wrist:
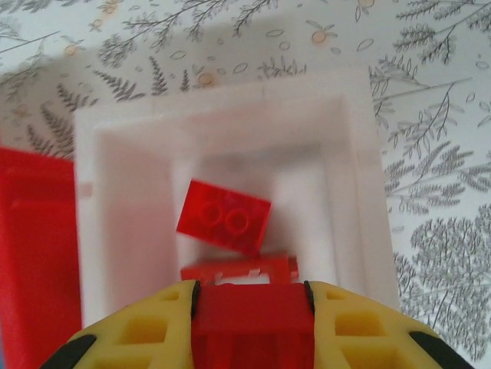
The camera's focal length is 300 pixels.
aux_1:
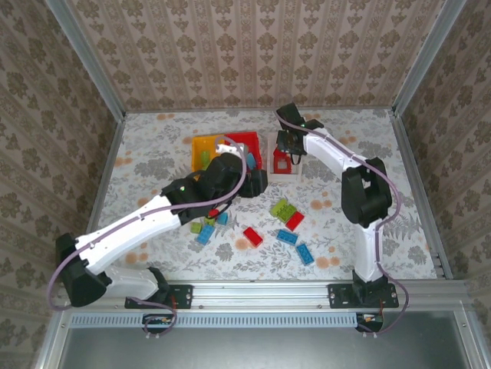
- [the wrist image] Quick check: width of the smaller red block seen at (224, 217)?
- about 3.1cm
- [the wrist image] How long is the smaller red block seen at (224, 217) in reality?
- about 4.7cm
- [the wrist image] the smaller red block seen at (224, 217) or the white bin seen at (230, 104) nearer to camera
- the white bin
